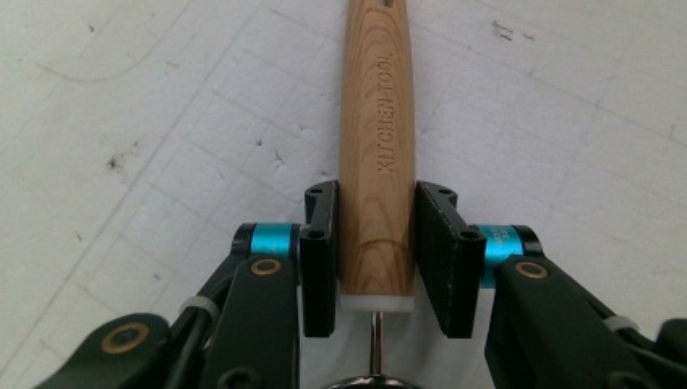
(1) How much distance separates the camera from the spot at (245, 140), in inches? Just the number.
Solution: 4.7
(2) Camera distance of the wooden handle near (376, 154), in inches? Just the number.
Solution: 3.3
(3) Let me know the depth of the spot at (261, 132). Answer in inches. Just the number.
Solution: 4.7
(4) The spot at (499, 140) is how far from the camera, in inches? Just the number.
Solution: 4.5
(5) Quick one: depth of the spot at (631, 114), in inches? Just the number.
Solution: 4.5
